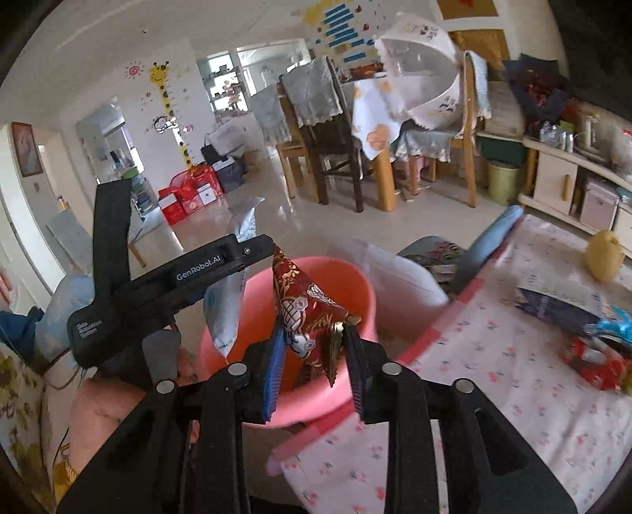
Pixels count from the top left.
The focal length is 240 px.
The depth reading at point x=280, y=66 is 3.37 meters.
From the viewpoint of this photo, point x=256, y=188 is 2.52 meters away.
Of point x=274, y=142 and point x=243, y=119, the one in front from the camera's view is point x=274, y=142.
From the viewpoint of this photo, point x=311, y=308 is 0.10 meters away.
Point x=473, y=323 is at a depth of 0.24 meters.
